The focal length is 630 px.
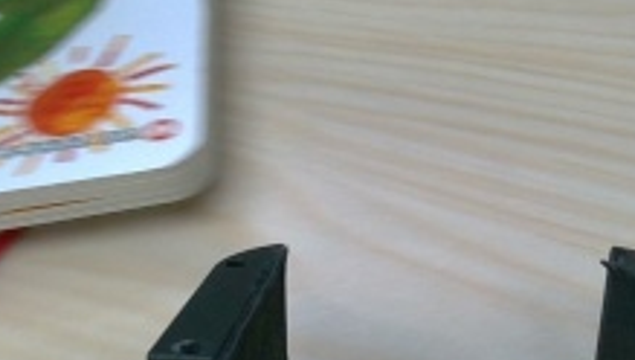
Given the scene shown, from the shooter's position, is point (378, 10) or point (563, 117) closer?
point (563, 117)

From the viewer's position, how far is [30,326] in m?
0.143

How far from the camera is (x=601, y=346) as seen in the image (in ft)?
0.296

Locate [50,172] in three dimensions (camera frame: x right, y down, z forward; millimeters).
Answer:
(-56, -1, 140)

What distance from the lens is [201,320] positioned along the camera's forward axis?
2.81 inches

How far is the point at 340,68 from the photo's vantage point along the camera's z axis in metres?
0.185

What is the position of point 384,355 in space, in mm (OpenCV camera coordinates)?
(14, 36, 125)

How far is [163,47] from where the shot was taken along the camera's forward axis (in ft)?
0.535

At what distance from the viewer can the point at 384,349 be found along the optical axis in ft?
0.412

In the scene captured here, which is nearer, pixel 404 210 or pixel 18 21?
pixel 404 210

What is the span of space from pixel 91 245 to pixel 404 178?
7.7cm

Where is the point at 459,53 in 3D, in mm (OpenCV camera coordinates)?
(41, -36, 181)

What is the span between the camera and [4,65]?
0.166 meters

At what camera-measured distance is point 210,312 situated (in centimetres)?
7.3

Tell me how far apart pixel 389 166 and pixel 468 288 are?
4.0 cm

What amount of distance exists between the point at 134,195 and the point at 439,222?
0.222 feet

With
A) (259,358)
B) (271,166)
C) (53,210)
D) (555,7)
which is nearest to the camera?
(259,358)

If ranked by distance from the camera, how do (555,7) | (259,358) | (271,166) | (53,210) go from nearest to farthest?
(259,358)
(53,210)
(271,166)
(555,7)

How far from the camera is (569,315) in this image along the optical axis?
4.87 inches

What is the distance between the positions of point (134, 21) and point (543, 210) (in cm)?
11.3

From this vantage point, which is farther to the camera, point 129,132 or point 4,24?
point 4,24

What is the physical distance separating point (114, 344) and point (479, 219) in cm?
8.5

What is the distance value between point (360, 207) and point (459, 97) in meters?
0.045
